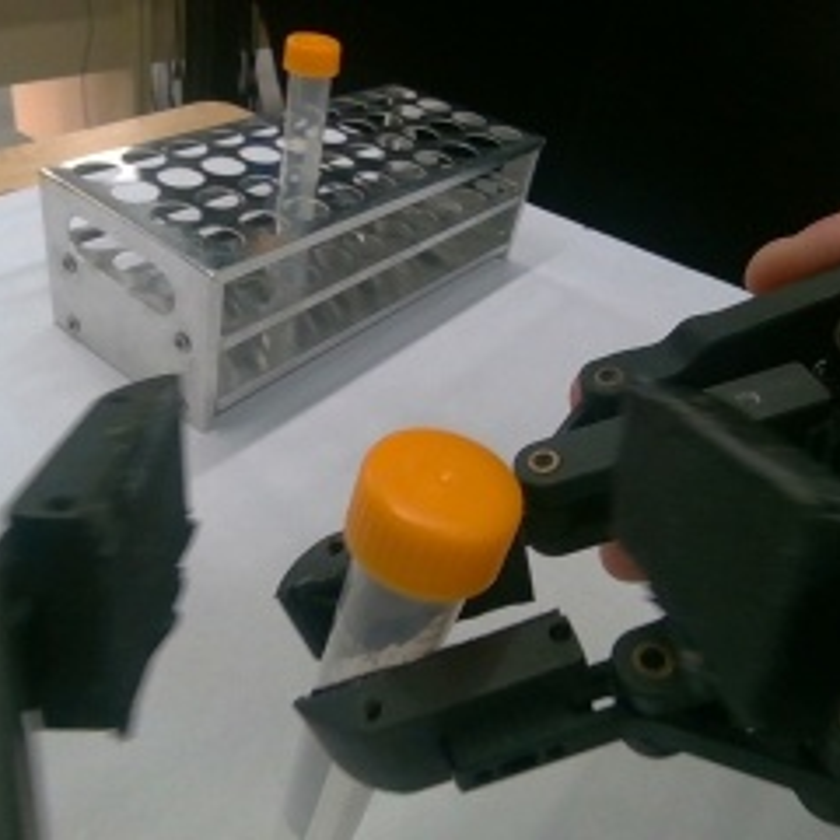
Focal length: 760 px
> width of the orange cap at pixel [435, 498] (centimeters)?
1.7 centimeters.
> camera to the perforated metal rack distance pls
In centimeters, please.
26.2 centimeters.
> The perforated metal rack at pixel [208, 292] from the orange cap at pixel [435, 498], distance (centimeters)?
19.7 centimeters.
